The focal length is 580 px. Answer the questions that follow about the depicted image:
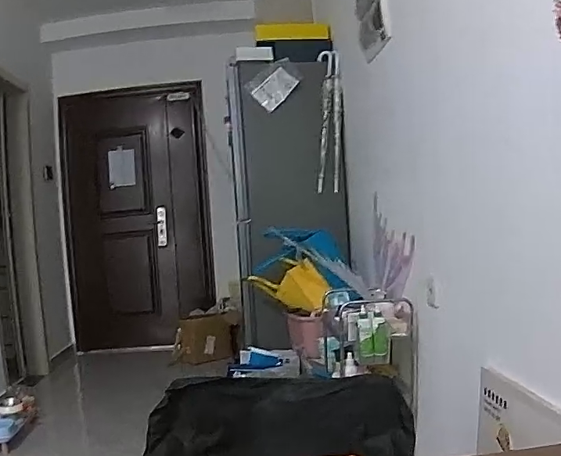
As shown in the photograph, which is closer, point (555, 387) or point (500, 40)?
point (555, 387)

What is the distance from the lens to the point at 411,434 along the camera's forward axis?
978mm

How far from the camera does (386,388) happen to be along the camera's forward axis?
1007mm

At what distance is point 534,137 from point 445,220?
54.5 cm

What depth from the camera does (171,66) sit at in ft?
14.800

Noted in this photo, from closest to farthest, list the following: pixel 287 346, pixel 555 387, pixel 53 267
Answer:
pixel 555 387 < pixel 287 346 < pixel 53 267

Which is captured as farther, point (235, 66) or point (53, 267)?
point (53, 267)

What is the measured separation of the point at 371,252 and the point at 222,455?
1.516 metres

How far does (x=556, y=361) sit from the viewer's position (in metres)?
0.988

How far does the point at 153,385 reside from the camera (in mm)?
3502

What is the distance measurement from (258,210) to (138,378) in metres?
1.587

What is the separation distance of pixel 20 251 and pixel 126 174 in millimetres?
1197

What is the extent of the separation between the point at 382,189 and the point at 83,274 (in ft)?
9.947

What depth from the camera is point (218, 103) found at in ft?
14.971

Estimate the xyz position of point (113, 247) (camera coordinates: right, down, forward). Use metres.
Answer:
(-1.324, 0.135, 4.513)

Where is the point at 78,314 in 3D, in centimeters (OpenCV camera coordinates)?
(-162.4, 67.1, 446.8)

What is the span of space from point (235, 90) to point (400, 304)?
1.507m

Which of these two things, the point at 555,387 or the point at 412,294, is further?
the point at 412,294

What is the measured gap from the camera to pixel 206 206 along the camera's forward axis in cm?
458.9

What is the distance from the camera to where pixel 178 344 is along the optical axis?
4095mm

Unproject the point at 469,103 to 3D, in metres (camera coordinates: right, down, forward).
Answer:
(0.462, -0.318, 1.366)

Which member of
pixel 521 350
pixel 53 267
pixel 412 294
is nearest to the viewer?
pixel 521 350

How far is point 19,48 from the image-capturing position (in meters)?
3.705
